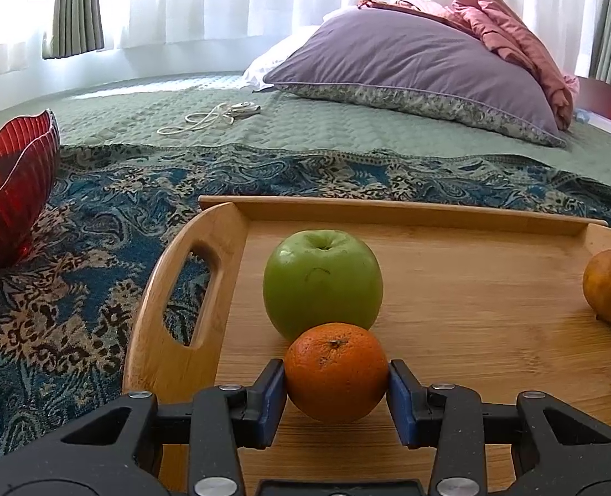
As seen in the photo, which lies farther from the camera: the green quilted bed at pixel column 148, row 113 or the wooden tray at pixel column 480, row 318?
green quilted bed

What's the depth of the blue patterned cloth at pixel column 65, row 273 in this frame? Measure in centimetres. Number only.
25.7

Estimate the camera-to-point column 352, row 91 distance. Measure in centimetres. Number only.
85.4

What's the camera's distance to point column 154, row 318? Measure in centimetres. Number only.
17.4

